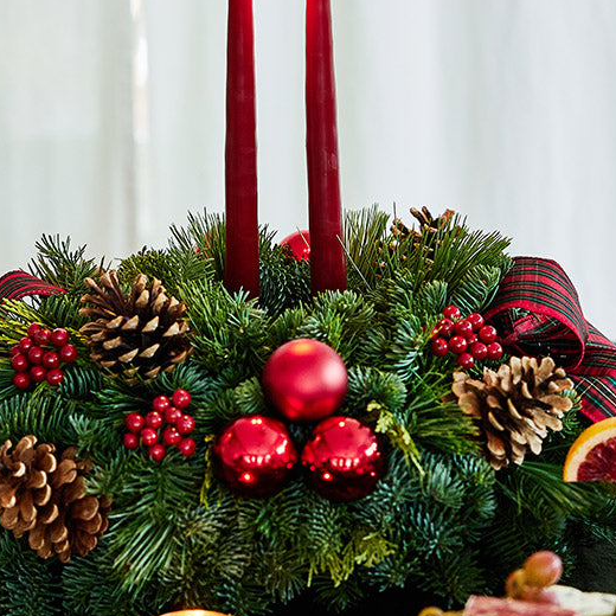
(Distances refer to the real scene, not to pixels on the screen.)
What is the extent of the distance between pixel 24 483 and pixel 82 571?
0.07 m

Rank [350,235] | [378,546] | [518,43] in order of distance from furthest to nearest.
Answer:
1. [518,43]
2. [350,235]
3. [378,546]

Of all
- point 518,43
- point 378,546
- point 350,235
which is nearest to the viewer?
point 378,546

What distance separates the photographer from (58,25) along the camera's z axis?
10.2 ft

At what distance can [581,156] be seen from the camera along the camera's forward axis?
3.17 meters

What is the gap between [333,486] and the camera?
0.88m

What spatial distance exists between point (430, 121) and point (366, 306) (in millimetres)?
2247

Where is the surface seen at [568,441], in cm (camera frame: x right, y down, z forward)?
(18, 9, 98)

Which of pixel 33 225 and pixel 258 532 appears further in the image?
pixel 33 225

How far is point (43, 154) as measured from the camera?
3.15 m

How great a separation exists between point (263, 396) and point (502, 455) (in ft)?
0.51

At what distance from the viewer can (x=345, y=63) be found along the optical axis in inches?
121

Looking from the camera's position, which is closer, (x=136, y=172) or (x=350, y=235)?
(x=350, y=235)

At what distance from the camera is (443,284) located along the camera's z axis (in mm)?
988

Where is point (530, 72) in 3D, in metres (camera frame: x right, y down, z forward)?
(0.49, -0.51, 3.13)

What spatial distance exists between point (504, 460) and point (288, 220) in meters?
2.27

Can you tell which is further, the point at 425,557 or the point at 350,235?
the point at 350,235

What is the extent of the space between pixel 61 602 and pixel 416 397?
27 centimetres

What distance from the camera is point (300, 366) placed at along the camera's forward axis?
88 cm

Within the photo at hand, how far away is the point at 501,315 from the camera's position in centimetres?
101

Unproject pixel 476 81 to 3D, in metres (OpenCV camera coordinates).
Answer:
(0.37, -0.50, 3.15)

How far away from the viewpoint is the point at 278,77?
312cm

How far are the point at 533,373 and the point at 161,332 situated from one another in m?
0.24
